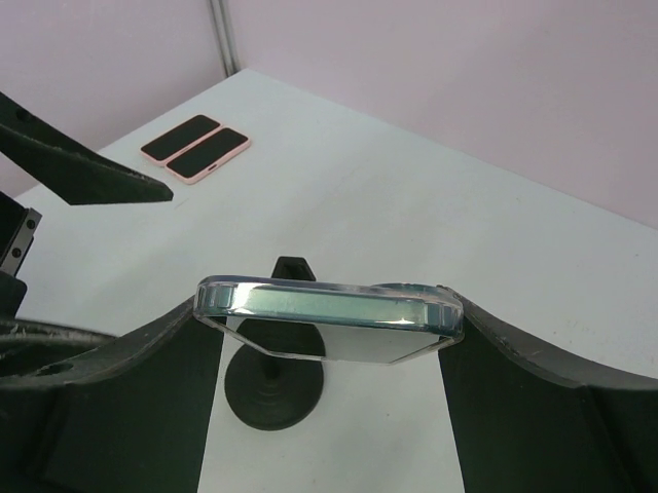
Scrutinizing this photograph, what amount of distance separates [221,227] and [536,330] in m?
0.461

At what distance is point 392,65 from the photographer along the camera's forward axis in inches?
27.40

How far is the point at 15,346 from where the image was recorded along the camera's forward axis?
187 millimetres

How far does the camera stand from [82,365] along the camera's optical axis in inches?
3.06

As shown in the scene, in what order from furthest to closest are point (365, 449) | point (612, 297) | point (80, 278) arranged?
point (80, 278) > point (612, 297) > point (365, 449)

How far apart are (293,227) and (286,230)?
0.012 m

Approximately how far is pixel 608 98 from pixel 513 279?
10.59 inches

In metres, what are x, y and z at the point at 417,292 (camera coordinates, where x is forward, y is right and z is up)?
(0.103, 0.021, -0.011)

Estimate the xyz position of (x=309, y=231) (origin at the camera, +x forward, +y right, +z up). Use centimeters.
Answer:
(60.9, -3.6, 2.7)

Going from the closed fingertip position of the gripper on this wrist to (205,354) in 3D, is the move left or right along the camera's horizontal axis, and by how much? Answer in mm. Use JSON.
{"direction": "left", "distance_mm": 36}

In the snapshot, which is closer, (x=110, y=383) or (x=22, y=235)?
(x=110, y=383)

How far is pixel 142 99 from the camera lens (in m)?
0.827

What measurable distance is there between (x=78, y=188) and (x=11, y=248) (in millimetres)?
51

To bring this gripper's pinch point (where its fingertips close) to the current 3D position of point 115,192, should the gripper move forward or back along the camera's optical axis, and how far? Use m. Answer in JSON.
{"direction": "forward", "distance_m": 0.091}

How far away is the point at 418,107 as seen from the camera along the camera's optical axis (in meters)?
0.714

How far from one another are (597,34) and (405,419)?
0.516 m

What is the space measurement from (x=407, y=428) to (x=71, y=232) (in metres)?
0.567

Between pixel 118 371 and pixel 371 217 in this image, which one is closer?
pixel 118 371

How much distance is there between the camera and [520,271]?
55.4 centimetres

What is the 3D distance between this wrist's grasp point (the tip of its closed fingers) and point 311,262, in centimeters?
42.4

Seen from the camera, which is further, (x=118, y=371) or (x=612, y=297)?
(x=612, y=297)

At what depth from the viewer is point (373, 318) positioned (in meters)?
0.100

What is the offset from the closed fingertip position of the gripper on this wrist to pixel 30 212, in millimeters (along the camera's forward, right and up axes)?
(96, -186, 40)

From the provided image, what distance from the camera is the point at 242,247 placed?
593 millimetres

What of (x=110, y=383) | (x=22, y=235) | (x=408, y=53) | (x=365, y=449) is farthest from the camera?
(x=408, y=53)

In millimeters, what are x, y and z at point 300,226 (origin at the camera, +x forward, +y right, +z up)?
(618, -50, 35)

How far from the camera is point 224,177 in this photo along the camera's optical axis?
0.693 m
